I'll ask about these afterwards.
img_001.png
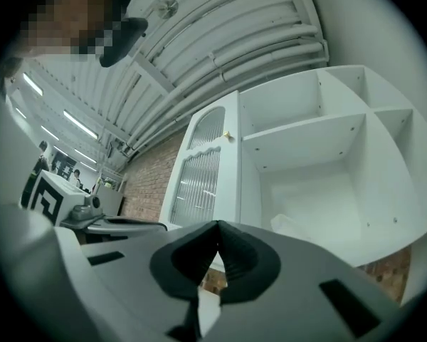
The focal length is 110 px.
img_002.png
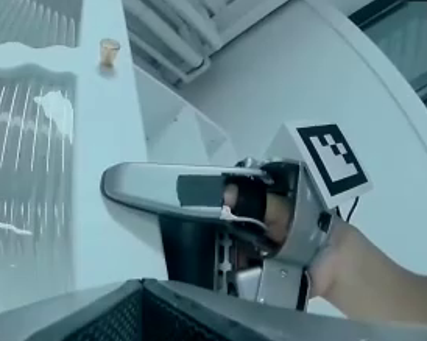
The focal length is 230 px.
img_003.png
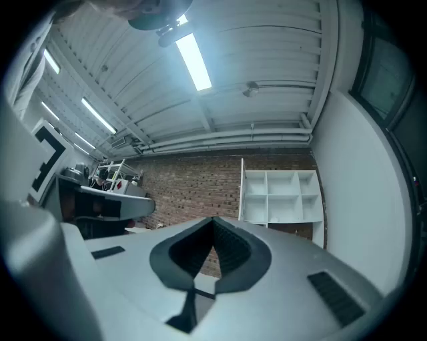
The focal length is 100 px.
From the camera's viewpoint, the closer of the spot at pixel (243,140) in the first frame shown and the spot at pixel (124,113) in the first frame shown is the spot at pixel (243,140) in the first frame shown.
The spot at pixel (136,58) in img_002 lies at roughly 49.7 in from the camera.
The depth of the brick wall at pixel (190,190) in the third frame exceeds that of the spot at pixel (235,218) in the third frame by 17.8 in.
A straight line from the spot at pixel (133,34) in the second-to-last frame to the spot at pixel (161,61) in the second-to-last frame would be 9.7 in long.
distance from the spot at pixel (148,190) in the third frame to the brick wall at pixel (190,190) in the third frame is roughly 45.2 in
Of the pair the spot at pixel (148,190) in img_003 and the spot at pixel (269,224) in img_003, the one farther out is the spot at pixel (148,190) in img_003.
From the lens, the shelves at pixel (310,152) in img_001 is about 11.3 in away.
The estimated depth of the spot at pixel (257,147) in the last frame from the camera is 70.5 in.
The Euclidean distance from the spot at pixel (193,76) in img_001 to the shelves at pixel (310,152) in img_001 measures 45.6 in.
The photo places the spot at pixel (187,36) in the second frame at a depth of 50.3 in.
